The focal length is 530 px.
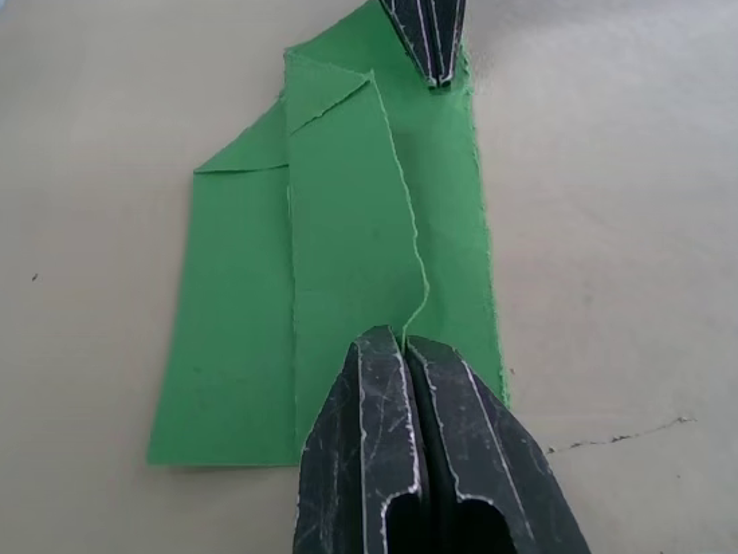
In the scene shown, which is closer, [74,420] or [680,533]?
[680,533]

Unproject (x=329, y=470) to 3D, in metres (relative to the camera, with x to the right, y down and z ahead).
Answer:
(-0.005, 0.023, 0.062)

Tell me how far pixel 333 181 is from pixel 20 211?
0.097 metres

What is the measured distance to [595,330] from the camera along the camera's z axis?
103 mm

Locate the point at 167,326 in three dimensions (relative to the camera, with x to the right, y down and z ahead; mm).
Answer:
(-48, 12, 124)

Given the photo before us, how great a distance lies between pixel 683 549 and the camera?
8.4 centimetres

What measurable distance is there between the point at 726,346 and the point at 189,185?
13.0cm

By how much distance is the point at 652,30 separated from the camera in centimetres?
13.3

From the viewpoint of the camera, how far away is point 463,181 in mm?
123

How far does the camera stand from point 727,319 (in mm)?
99

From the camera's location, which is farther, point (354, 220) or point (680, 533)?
point (354, 220)

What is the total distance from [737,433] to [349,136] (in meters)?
0.100

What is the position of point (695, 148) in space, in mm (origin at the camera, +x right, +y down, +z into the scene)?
(72, -28, 116)

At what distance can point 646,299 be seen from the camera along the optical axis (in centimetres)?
10.3

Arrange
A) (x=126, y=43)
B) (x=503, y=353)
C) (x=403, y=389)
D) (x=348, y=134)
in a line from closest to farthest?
(x=403, y=389) < (x=503, y=353) < (x=348, y=134) < (x=126, y=43)

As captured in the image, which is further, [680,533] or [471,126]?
[471,126]

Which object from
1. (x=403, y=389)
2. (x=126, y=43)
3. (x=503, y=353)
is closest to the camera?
(x=403, y=389)

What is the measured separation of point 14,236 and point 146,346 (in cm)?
6.1

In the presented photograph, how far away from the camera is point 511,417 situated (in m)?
0.071

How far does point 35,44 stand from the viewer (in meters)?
0.189

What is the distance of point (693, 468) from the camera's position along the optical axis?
8.9 centimetres

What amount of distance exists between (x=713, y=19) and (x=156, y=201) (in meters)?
0.151

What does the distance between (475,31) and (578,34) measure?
0.027 metres
